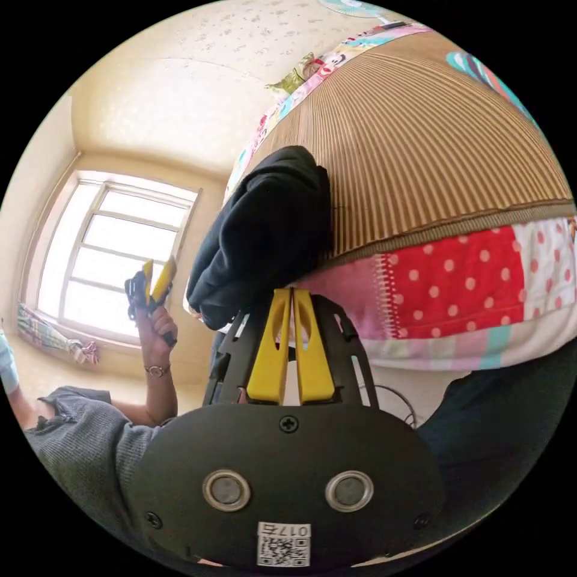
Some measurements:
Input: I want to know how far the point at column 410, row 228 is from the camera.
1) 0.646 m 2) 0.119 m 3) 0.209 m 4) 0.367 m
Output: 2
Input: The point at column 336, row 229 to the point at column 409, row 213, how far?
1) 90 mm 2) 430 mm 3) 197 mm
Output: 1
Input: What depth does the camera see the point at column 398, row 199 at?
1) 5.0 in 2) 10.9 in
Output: 1
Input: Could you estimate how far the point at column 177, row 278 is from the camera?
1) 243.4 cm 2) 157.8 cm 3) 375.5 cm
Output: 2
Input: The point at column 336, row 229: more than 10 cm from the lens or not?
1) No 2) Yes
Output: 2
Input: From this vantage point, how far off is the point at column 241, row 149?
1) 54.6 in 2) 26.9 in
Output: 1
